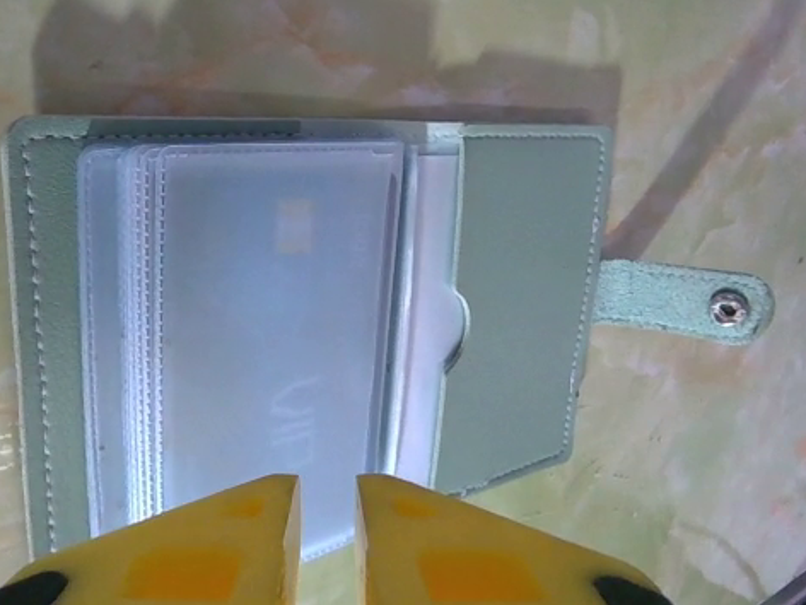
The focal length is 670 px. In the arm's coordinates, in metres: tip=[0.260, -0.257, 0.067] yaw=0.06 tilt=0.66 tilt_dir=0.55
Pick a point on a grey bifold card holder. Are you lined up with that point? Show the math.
Grey bifold card holder: pixel (321, 299)
Where the gripper would land if lowered vertically: (207, 372)
Offset right in the picture ≈ 0.026 m
Offset up in the picture ≈ 0.010 m
Picture right, in the arm's axes = (cos(yaw), sin(yaw)) = (cos(0.06), sin(0.06)) = (0.998, 0.060)
Picture up, in the arm's axes = (-sin(yaw), cos(yaw)) = (-0.060, 0.998)
Move = offset right · picture right + offset up · picture up = 0.026 · (0.998, 0.060) + 0.010 · (-0.060, 0.998) = (0.025, 0.012) m
Target = tip + move = (0.260, -0.257) + (0.025, 0.012) = (0.285, -0.245) m
Length of the move = √(0.025² + 0.012²) = 0.028 m
Lined up (within 0.02 m)? 0.028 ≥ 0.02, so no
